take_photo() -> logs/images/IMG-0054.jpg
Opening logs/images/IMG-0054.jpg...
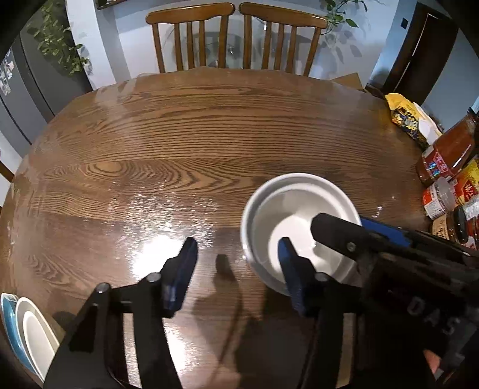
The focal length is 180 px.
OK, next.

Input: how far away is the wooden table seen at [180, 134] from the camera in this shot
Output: Approx. 21.1 centimeters.
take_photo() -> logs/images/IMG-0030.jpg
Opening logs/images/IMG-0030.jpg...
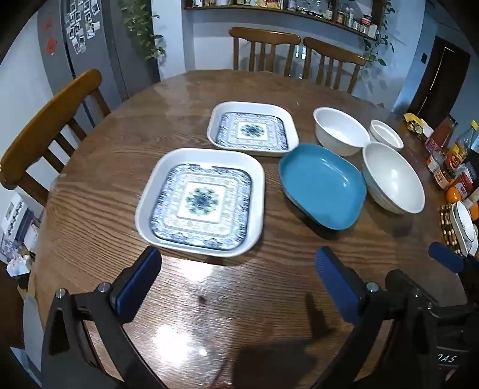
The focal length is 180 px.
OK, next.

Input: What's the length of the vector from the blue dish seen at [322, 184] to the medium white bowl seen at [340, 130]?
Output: Approx. 15.2 centimeters.
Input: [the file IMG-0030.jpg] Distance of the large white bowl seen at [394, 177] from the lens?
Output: Approx. 23.1 centimeters.
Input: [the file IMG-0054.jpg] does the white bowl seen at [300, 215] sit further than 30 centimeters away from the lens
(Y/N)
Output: N.
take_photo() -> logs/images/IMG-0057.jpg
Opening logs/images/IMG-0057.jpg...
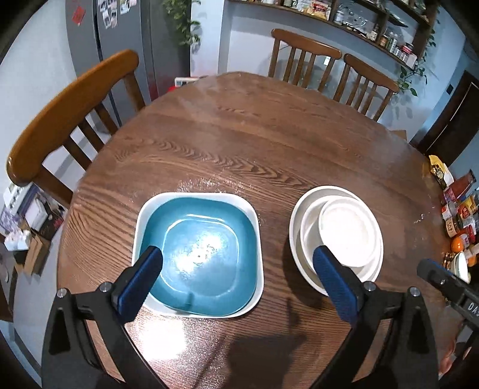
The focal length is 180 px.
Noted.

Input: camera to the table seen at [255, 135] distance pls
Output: Approx. 32.2 centimeters.
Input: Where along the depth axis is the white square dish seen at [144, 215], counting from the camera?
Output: Approx. 18.8 centimeters.
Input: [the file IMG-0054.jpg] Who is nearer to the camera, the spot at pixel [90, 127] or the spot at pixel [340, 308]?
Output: The spot at pixel [340, 308].
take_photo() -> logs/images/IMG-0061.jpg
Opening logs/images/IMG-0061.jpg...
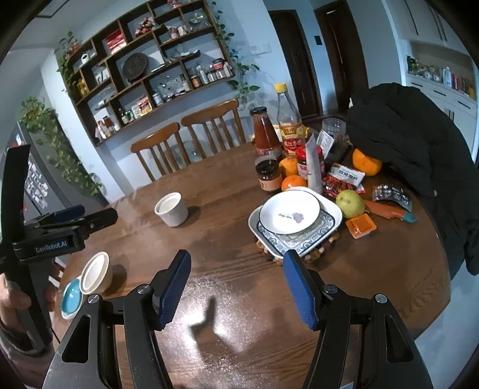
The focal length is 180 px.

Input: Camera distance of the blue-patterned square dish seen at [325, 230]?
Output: Approx. 27.5 centimeters.
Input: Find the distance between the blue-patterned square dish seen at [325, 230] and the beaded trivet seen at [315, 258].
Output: Approx. 4.7 centimeters.
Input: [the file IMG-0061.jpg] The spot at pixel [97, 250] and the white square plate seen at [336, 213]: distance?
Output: Approx. 73.7 centimeters.
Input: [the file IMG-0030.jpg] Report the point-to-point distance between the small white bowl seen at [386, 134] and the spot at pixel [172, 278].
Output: Approx. 43.4 centimeters.
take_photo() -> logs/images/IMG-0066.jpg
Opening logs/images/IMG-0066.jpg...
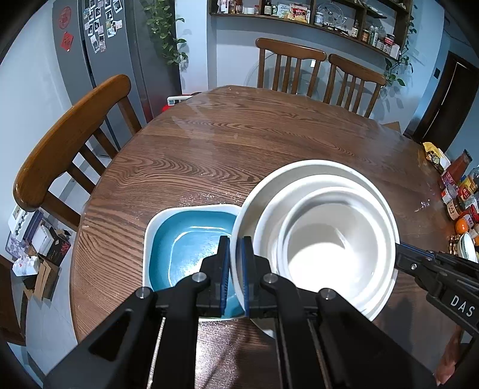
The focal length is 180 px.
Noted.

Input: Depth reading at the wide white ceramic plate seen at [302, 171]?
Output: Approx. 13.1 centimeters.
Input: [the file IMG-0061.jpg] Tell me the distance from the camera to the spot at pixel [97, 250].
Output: Approx. 51.8 centimeters.
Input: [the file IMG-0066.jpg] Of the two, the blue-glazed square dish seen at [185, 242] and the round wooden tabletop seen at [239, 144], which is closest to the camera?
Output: The blue-glazed square dish.
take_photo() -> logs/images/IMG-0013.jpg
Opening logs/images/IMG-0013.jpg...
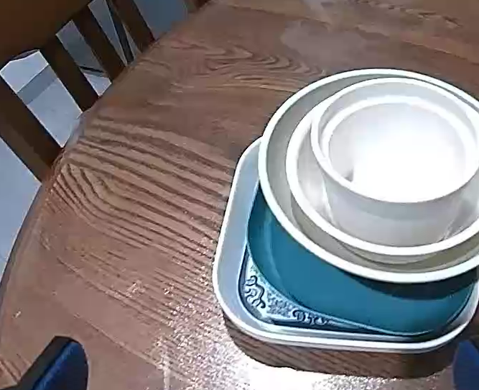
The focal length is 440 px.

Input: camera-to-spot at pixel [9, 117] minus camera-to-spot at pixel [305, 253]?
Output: Approx. 12.9 centimeters.
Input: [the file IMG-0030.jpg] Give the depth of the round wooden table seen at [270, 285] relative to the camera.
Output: Approx. 16.7 centimeters.
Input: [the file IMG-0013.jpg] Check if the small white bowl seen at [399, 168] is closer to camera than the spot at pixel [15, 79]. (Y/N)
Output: Y.
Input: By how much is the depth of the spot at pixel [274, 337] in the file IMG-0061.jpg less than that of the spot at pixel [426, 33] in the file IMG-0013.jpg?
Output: 17.0 centimeters.
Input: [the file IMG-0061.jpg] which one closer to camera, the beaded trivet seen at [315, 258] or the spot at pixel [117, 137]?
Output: The beaded trivet seen at [315, 258].
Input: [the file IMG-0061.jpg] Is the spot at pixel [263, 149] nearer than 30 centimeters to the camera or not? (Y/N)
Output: N.
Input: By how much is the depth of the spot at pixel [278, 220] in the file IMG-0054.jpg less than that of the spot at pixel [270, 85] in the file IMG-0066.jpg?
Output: 90.8 centimeters.
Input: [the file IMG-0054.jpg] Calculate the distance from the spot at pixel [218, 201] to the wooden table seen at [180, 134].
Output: Approx. 10.5 centimeters.
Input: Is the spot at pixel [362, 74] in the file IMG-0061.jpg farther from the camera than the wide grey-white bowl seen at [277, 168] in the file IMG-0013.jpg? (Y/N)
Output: Y.
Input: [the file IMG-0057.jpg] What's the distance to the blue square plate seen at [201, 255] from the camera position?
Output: Approx. 19.1 centimeters.
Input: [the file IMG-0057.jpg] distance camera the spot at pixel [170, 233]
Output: Approx. 19.8 centimeters.
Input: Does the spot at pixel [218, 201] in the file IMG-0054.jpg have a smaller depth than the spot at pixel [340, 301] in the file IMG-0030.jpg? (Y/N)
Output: N.
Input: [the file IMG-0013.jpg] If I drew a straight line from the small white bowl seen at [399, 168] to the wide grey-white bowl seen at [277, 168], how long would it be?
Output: Approx. 6.2 centimeters.
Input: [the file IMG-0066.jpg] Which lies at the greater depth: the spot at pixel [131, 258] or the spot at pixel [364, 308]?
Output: The spot at pixel [131, 258].
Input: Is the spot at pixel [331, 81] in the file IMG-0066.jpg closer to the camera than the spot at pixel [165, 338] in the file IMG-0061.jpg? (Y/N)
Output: N.
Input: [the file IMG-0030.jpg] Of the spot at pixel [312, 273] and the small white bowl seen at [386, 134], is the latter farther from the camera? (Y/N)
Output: Y.
